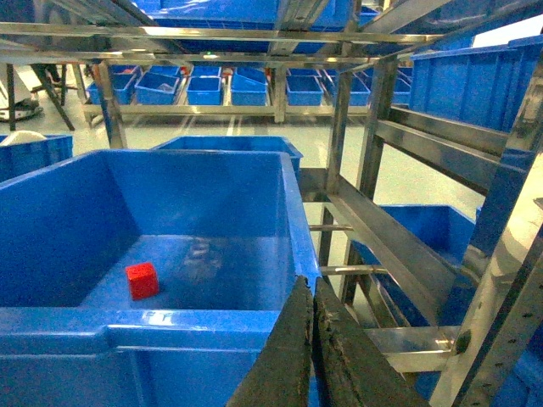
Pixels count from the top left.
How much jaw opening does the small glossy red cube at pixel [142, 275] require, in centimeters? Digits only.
3.8
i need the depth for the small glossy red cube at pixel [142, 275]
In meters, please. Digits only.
0.462
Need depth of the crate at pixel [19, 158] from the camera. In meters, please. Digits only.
0.803
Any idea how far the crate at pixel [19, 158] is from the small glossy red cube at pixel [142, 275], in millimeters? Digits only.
592
